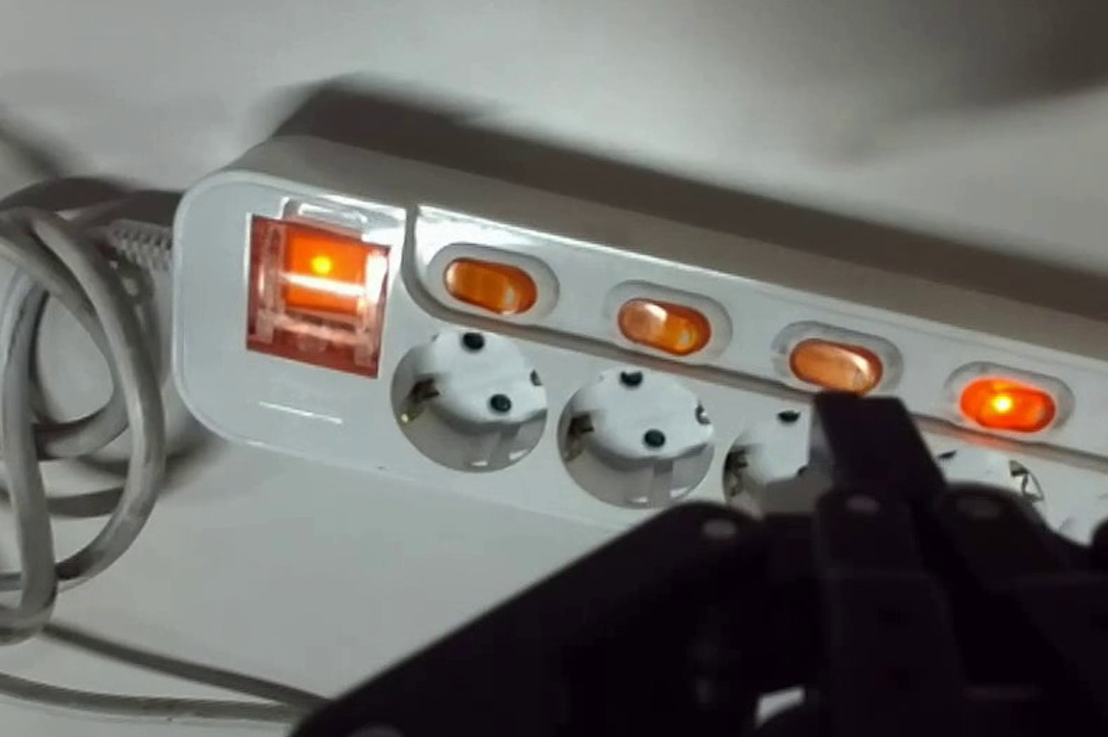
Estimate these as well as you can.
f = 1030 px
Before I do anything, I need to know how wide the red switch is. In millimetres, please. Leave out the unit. 32
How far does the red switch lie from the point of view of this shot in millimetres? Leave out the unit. 245
